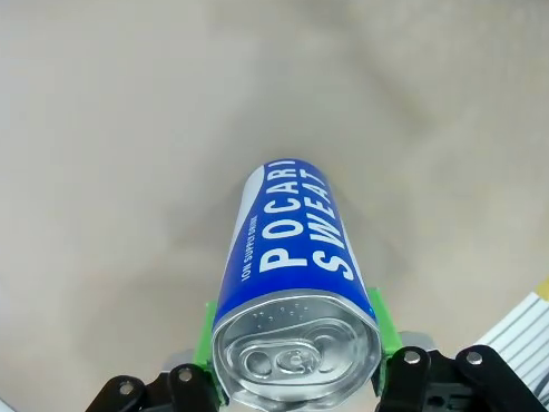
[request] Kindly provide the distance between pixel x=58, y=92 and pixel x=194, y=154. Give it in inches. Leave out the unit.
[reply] 3.6
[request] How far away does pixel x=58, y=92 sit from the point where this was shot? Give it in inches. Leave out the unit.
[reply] 8.3
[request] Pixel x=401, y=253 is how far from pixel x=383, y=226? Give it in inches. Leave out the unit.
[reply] 0.9
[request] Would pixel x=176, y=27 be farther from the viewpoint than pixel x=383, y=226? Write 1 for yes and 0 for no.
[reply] 0
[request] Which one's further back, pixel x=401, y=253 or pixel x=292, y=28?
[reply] pixel x=401, y=253
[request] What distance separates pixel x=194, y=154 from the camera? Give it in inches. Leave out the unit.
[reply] 8.9
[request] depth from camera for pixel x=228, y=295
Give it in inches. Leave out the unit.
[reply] 4.7
